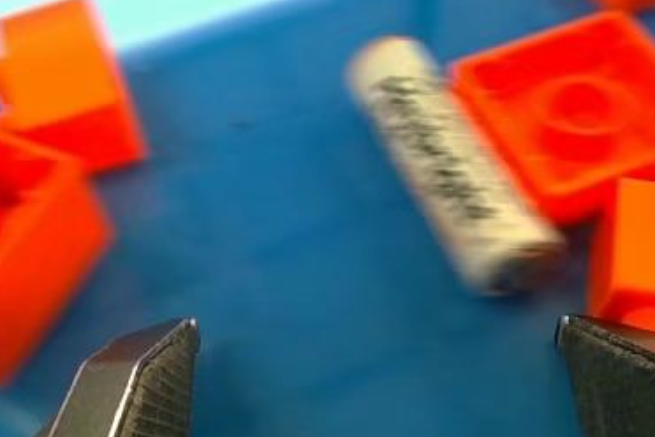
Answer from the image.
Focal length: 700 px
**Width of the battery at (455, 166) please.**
14 mm

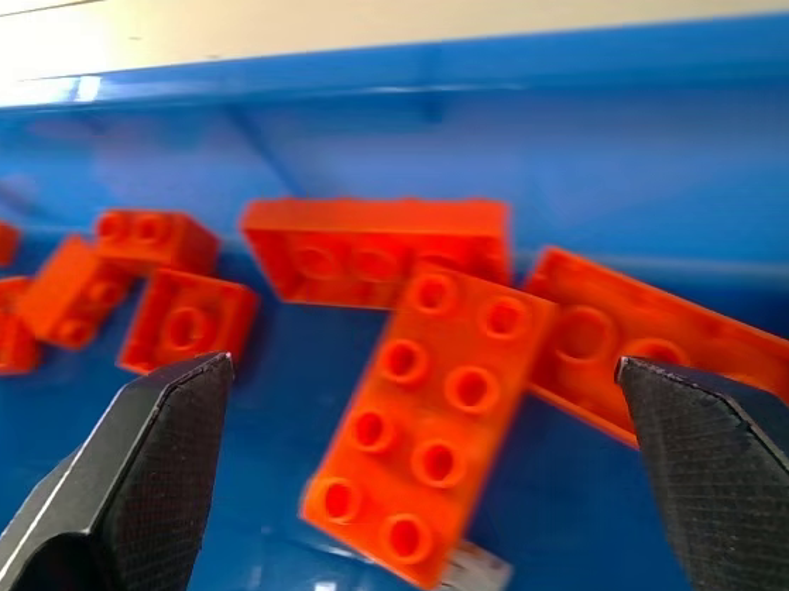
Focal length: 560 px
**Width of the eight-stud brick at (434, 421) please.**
32 mm

